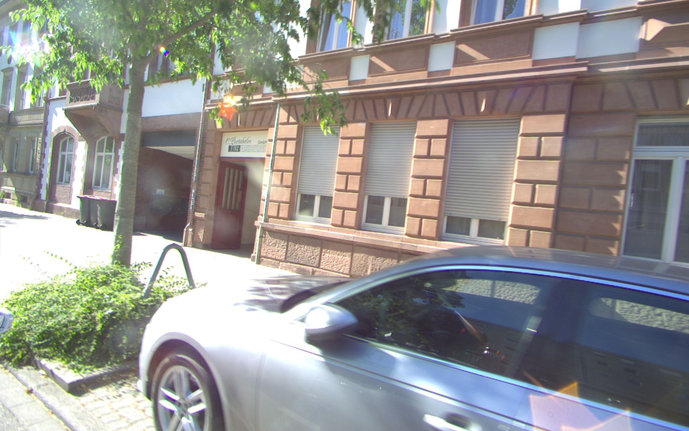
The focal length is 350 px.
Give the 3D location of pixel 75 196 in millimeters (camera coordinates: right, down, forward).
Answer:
(-11546, -1175, 15088)

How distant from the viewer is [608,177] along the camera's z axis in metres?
5.54

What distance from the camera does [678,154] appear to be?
535 centimetres

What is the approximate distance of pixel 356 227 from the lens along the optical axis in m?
7.72

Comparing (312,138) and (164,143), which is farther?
(164,143)

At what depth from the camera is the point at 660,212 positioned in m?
5.81

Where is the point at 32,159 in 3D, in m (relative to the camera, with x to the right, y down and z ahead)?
(-16.18, -3.27, 18.27)

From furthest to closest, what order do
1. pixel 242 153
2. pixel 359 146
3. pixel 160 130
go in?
pixel 160 130, pixel 242 153, pixel 359 146

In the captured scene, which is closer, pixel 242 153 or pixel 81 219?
pixel 242 153

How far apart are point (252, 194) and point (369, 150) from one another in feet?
18.6

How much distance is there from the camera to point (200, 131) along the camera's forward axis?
35.0ft

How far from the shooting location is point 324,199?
9.02m

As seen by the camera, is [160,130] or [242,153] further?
[160,130]

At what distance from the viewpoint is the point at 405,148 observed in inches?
292

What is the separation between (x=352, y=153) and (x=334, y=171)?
2.15 ft

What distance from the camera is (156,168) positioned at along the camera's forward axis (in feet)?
44.6

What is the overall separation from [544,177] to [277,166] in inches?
232

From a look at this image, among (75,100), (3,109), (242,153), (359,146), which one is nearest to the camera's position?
(359,146)

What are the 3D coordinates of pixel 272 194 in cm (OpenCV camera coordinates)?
(-188, -74, 900)

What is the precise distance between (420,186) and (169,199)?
1112 centimetres

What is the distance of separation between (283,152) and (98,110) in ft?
28.0

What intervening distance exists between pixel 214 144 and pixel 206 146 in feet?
1.09

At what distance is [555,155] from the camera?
5.82 metres
